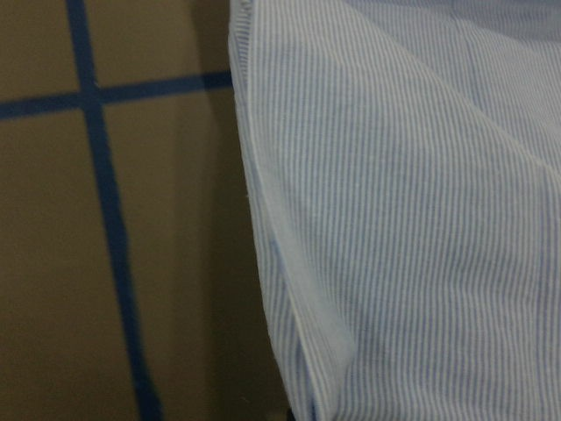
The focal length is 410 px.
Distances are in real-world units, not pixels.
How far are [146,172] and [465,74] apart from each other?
0.176 metres

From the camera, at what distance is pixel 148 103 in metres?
0.217

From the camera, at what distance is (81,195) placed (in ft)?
0.665

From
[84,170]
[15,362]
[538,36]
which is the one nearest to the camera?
[15,362]

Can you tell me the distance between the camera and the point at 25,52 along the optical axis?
0.709 feet

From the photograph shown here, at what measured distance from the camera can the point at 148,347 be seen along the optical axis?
19.0 cm

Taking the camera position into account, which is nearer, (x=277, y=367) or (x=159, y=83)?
(x=277, y=367)

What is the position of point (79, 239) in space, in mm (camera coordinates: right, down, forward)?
(-98, 13, 198)

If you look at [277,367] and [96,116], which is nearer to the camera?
[277,367]

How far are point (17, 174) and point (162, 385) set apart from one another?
0.410 ft

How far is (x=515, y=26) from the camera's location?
237mm

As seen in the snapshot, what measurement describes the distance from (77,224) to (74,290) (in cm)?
3.2

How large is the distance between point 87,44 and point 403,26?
172mm

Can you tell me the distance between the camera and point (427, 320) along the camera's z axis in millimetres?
184

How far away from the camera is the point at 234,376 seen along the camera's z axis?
18.9 cm

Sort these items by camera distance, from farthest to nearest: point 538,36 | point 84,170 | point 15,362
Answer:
point 538,36 → point 84,170 → point 15,362

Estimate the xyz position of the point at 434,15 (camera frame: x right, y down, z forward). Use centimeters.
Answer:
(8.6, -11.1, 22.8)

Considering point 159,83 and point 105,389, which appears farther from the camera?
point 159,83

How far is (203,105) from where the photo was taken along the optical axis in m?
0.218

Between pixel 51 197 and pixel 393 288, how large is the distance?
171 millimetres

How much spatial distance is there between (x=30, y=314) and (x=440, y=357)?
0.188m

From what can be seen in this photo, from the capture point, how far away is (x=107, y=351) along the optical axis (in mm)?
188

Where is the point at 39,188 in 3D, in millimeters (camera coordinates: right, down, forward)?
(-119, -12, 201)
